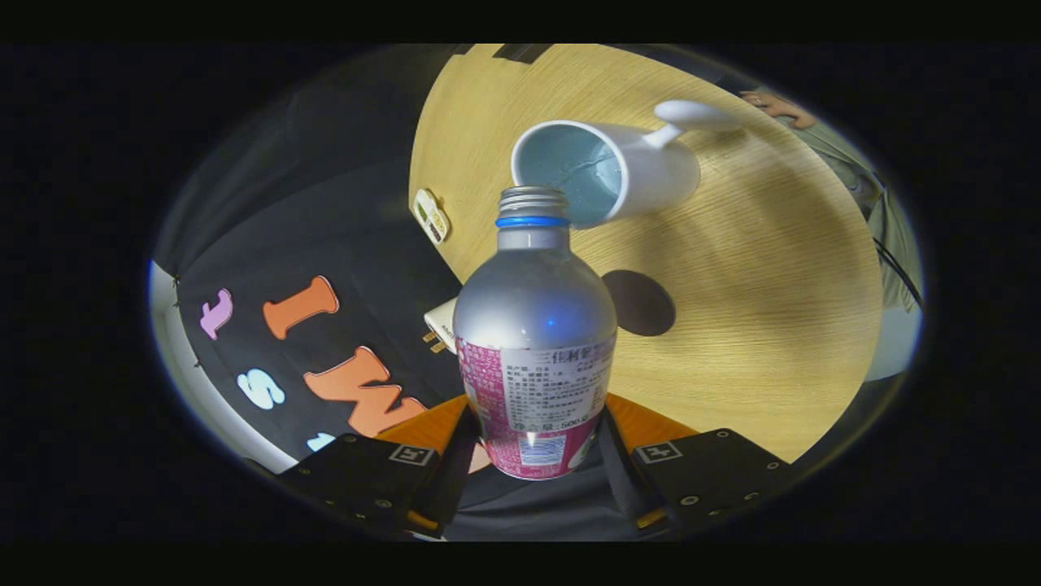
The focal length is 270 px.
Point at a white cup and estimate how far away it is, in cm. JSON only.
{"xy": [606, 167], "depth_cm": 15.0}
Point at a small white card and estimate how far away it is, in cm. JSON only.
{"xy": [431, 216], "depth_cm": 46.3}
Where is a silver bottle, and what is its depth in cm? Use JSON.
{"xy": [533, 325], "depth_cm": 8.1}
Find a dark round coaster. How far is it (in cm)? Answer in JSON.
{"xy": [642, 303], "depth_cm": 23.6}
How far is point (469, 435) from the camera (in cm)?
11.4
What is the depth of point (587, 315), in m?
0.085
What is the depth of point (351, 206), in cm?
57.9
